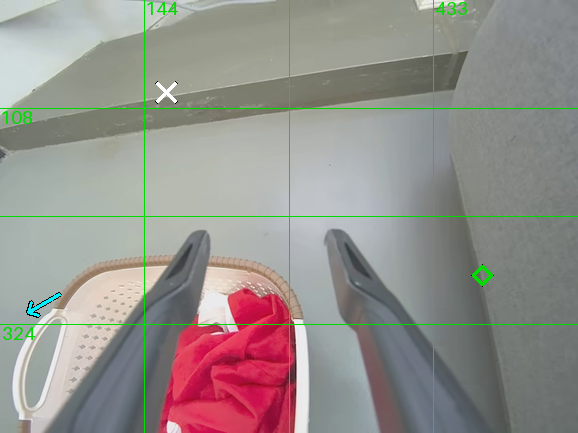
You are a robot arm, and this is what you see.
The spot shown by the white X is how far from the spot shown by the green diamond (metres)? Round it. 0.56 m.
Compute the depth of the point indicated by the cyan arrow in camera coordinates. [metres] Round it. 0.46 m.
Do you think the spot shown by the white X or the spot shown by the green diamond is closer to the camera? The spot shown by the green diamond.
